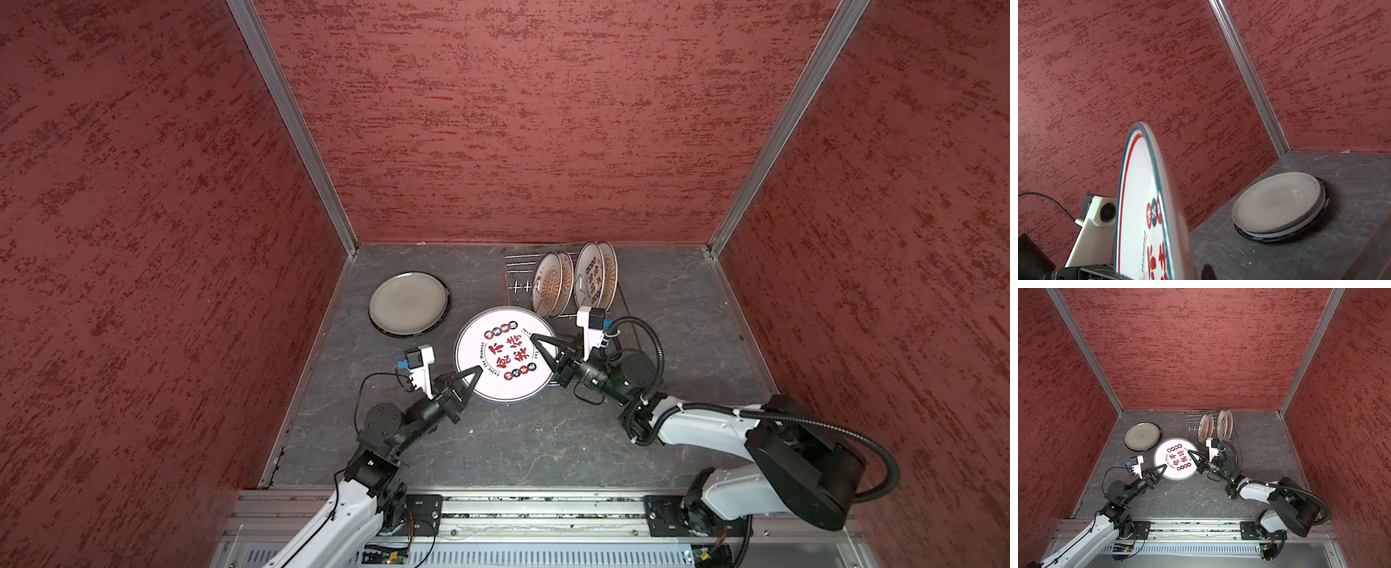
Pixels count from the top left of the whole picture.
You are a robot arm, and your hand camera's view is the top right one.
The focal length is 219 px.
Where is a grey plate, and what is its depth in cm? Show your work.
Location: (1277, 207)
Opposite edges: (1231, 216), (1324, 190)
Span in pixels = √((1324 − 1231)² + (216 − 190)²) = 97 px
Actual span ≈ 20.7 cm
Depth = focal length × actual span ÷ span in pixels = 219 × 20.7 ÷ 97 = 46.7 cm
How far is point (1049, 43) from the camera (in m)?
0.577
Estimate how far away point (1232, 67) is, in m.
0.763
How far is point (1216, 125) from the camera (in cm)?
74.9
